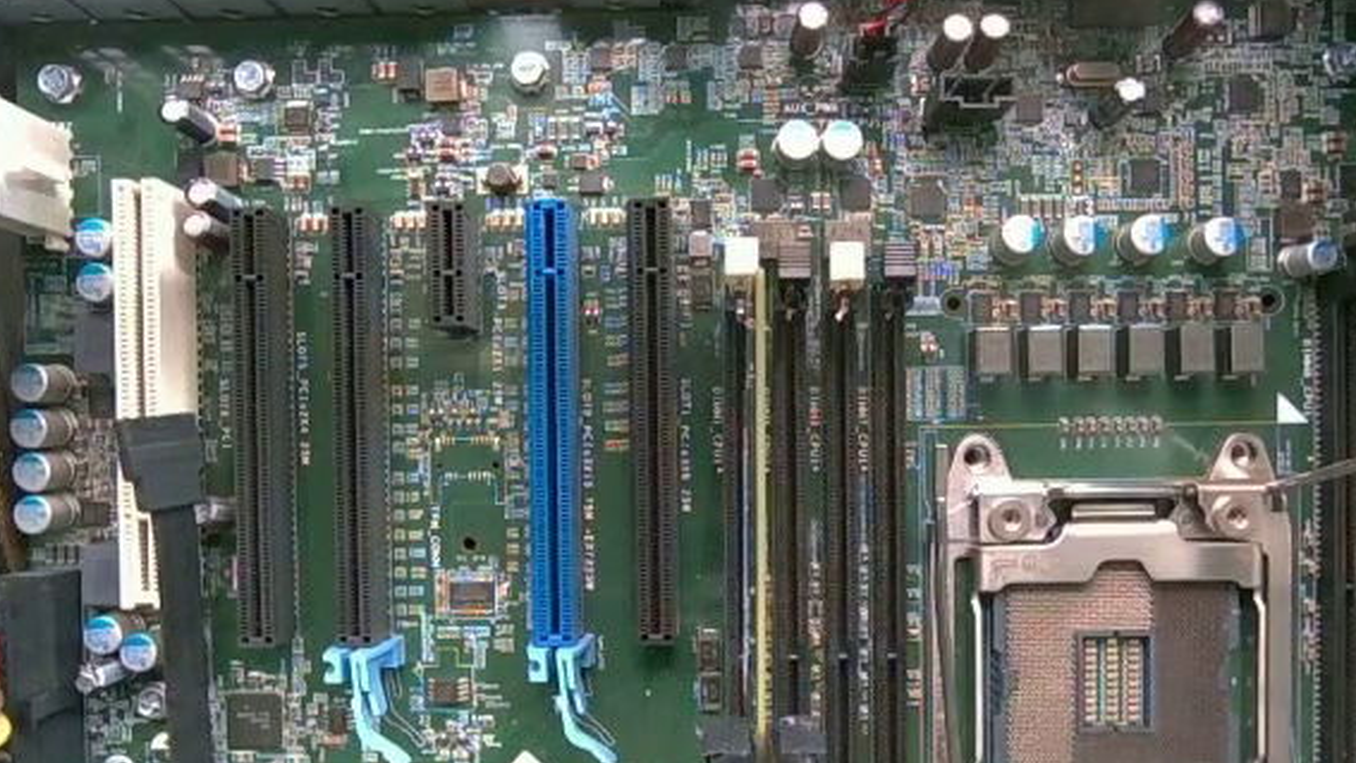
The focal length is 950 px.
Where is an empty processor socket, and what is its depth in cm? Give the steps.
Location: (1122, 675)
Opposite edges: (936, 668), (1295, 671)
Size in pixels = √((1295 - 936)² + (671 - 668)²) = 359 px
True size ≈ 7.7 cm
Depth = focal length · true size / size in pixels = 950 · 7.7 / 359 = 20.4 cm
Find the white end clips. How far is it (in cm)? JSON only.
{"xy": [744, 254], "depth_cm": 18.1}
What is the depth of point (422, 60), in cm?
20.1
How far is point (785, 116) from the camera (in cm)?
20.1
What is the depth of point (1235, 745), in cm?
19.9
